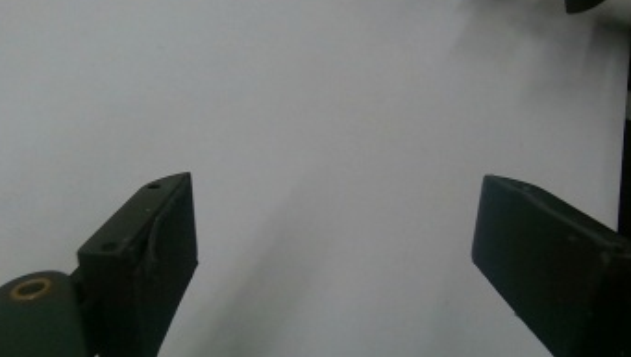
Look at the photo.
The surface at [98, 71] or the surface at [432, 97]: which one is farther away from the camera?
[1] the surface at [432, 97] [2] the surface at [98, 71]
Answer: [1]
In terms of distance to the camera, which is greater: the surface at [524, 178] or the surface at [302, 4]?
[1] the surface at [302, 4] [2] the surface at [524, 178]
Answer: [1]
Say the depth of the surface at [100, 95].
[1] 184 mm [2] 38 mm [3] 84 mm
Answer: [1]
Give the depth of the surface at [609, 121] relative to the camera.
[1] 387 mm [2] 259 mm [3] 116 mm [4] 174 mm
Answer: [2]
